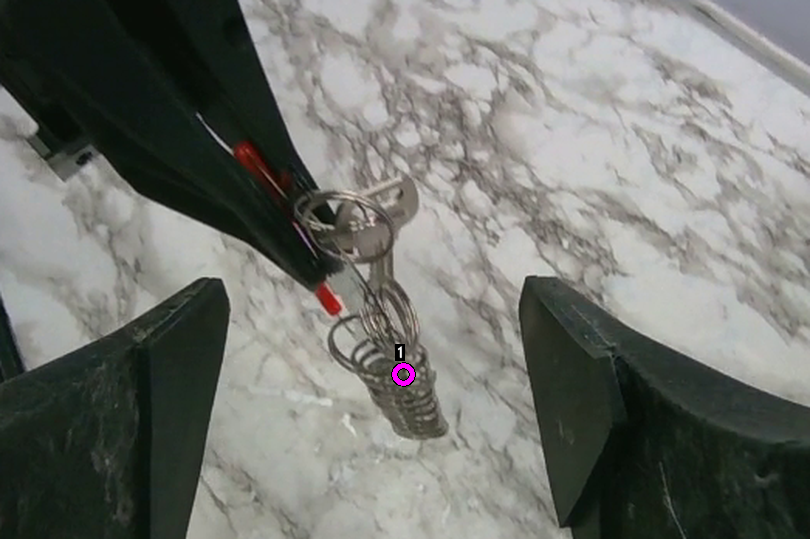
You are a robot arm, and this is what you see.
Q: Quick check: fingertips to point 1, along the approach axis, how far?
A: 7 mm
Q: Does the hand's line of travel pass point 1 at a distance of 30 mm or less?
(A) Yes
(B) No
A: (B)
